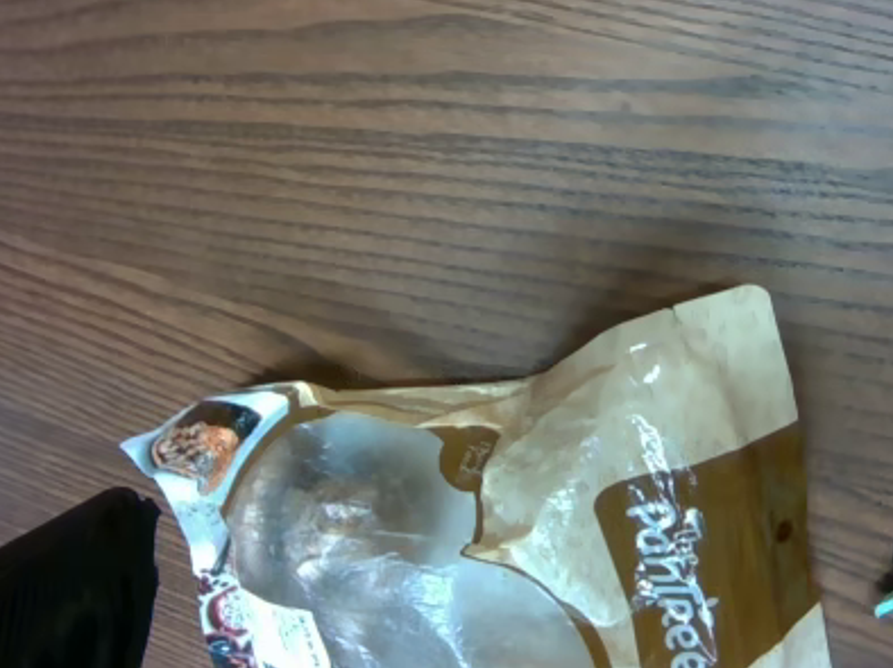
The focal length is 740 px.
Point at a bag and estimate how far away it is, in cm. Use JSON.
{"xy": [554, 492], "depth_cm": 21.3}
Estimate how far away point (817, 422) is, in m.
0.235
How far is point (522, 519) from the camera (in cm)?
21.6
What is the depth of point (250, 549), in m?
0.235
